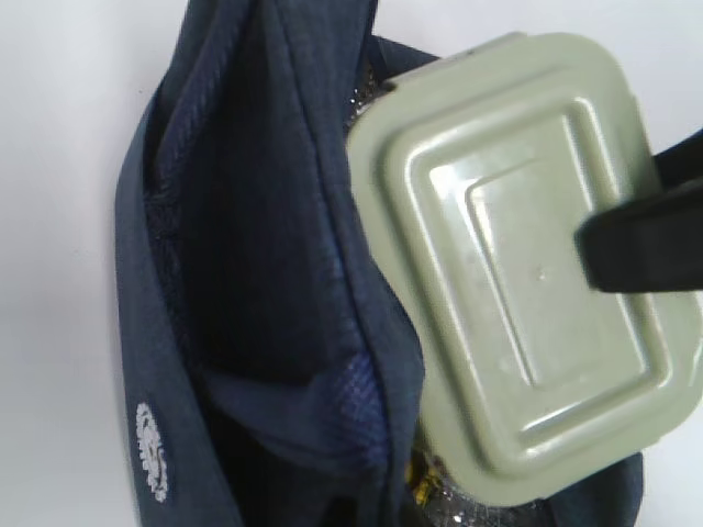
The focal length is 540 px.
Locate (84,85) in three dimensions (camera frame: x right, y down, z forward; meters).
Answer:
(-0.120, -0.073, 0.242)

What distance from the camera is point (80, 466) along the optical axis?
223 mm

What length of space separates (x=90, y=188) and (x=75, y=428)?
0.102m

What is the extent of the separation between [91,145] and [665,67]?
31.4cm

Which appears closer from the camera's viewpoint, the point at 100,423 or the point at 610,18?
the point at 100,423

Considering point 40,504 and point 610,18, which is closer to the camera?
point 40,504

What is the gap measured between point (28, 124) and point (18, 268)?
0.062 meters

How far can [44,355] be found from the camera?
226mm

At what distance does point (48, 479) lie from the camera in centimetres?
22.0

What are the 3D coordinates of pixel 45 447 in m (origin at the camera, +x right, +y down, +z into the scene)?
(-0.126, 0.081, 0.221)

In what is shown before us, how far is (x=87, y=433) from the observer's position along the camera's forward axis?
0.226m

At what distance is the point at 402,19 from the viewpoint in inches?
11.01

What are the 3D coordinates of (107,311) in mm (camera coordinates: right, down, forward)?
(-106, 27, 232)

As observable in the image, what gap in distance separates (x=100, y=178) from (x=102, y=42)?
0.206 feet

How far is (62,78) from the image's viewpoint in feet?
0.787

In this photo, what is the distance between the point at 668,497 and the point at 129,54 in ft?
1.136

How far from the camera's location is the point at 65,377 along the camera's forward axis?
0.227 metres

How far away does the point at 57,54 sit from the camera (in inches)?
9.47

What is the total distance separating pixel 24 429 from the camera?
0.220 metres

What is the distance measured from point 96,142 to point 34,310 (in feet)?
0.250
